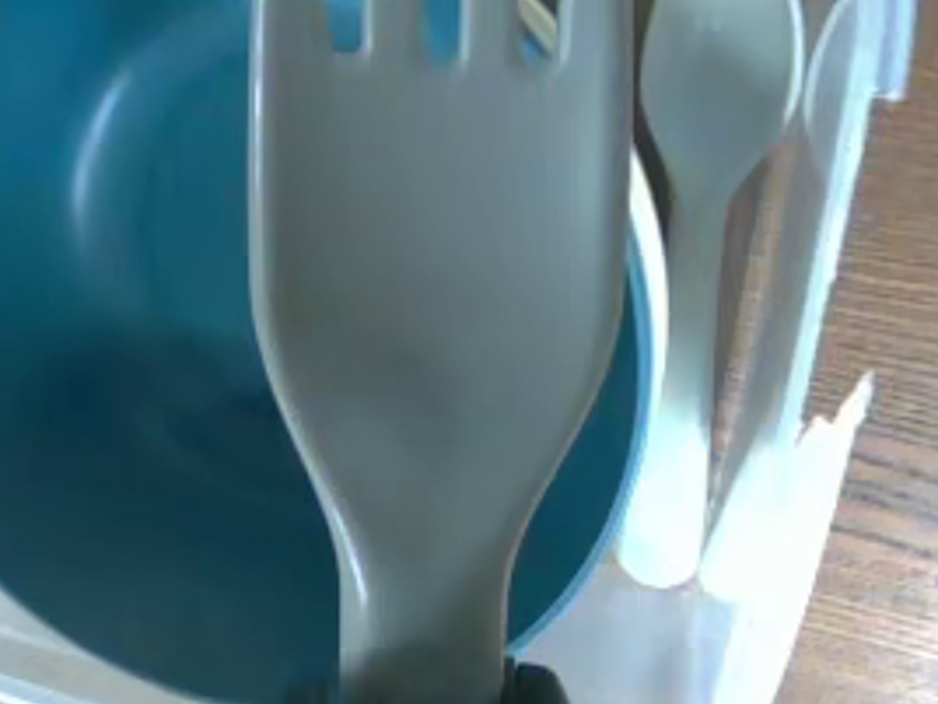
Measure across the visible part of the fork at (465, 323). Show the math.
Real size ≈ 2.8 cm
Edges: (257, 323), (617, 323)
Apparent size = 617 − 257 = 360 px
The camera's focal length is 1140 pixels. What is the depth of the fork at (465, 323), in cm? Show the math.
Distance = focal length × real size ÷ apparent size = 1140 × 2.8 ÷ 360 = 8.9 cm
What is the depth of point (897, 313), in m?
0.260
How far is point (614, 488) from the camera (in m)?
0.208
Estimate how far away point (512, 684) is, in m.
0.087
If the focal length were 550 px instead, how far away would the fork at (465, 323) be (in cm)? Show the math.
Distance = focal length × real size ÷ apparent size = 550 × 2.8 ÷ 360 = 4.3 cm
